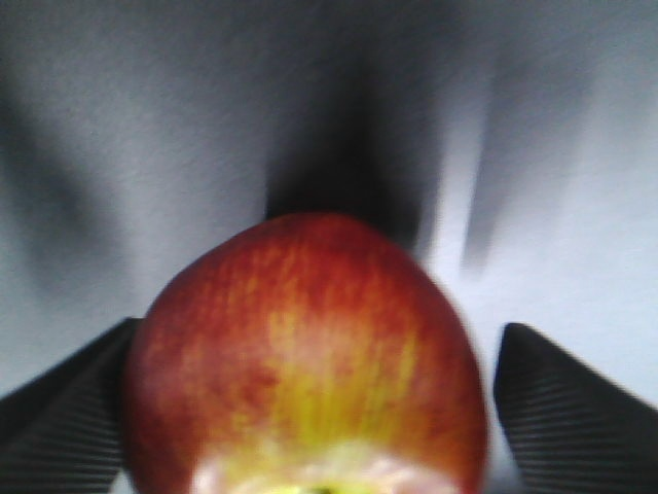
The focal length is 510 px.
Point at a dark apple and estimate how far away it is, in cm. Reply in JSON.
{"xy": [302, 362], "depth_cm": 7.9}
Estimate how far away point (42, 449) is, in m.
0.074
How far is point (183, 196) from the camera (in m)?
0.144
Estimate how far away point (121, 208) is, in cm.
14.7
